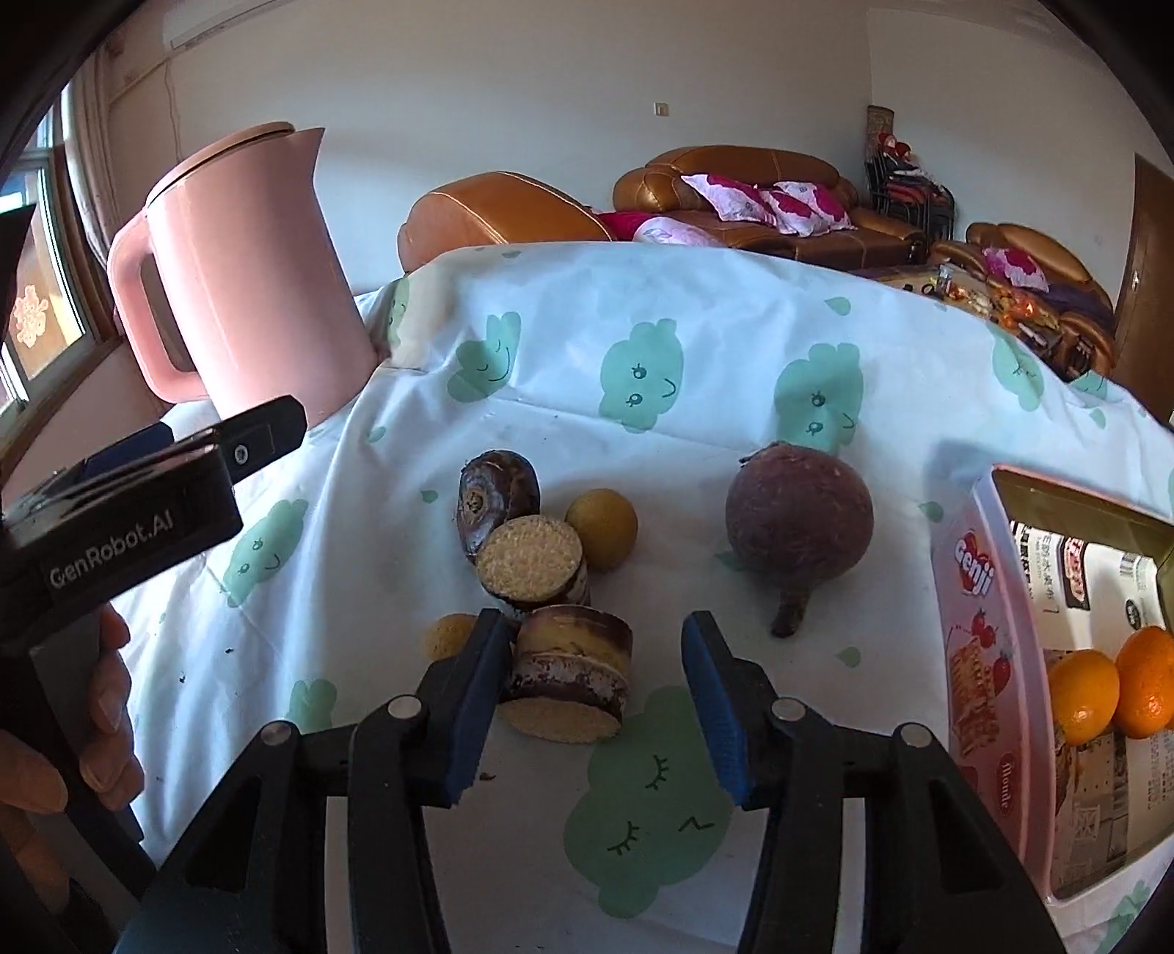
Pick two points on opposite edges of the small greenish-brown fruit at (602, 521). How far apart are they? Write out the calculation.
Actual size ≈ 2.7 cm
Endpoints: (588, 491), (622, 561)
Size in the image = √((622 − 588)² + (561 − 491)²) = 78 px
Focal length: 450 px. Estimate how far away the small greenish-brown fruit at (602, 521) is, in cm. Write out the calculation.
Depth = focal length × actual size ÷ size in the image = 450 × 2.7 ÷ 78 = 15.6 cm
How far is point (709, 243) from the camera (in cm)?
108.9
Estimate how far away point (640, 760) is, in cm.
11.2
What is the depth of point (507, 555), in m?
0.135
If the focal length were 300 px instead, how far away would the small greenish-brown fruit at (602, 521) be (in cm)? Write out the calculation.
Depth = focal length × actual size ÷ size in the image = 300 × 2.7 ÷ 78 = 10.4 cm
